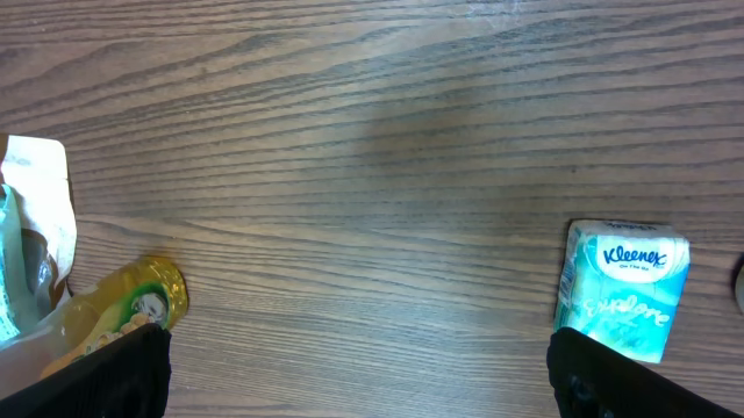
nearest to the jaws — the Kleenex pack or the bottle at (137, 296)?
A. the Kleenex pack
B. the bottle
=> A
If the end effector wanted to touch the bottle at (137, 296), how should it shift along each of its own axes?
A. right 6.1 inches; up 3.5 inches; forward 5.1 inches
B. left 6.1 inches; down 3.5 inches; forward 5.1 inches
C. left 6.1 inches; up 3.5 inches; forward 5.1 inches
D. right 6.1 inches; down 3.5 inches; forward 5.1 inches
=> B
